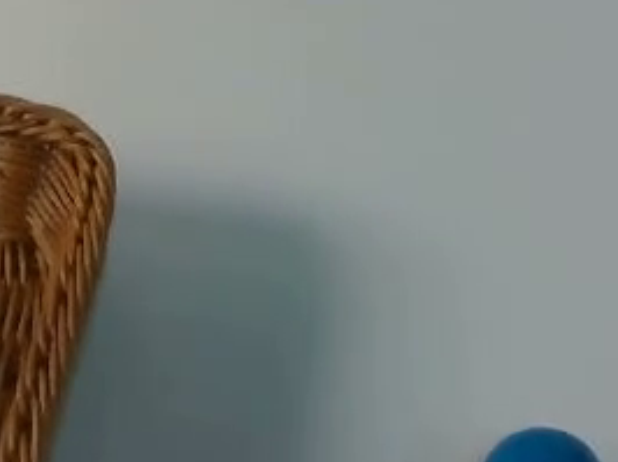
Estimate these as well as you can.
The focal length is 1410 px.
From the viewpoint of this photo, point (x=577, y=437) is 498mm away.
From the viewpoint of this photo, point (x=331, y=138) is 601mm away.
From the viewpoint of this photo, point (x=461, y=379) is 540mm away.
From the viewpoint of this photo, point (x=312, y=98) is 612mm away.
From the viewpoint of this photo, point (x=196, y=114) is 610mm away.
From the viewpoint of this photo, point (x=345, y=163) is 594mm away.
